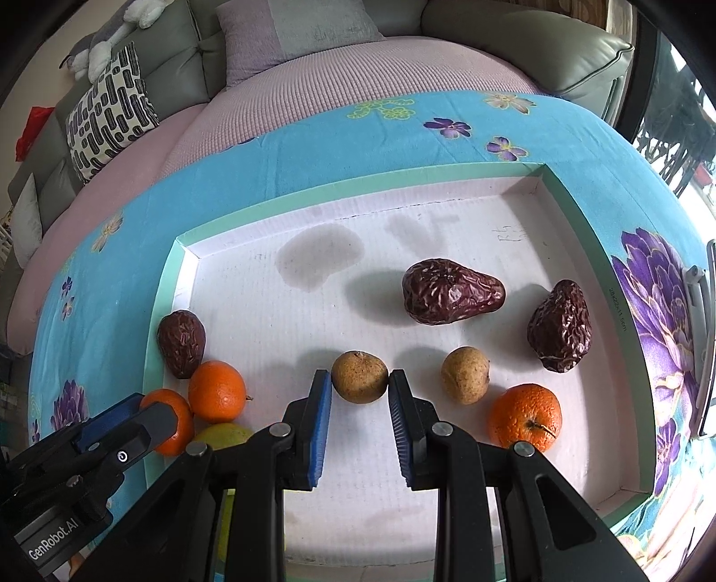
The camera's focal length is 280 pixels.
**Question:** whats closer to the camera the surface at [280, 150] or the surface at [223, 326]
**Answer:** surface at [223, 326]

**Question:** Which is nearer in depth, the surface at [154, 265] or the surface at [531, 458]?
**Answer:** surface at [531, 458]

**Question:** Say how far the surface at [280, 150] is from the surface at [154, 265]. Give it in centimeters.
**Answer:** 18.2

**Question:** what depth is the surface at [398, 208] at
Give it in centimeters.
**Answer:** 18.7

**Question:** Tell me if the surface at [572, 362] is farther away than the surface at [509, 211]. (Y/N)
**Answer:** N.

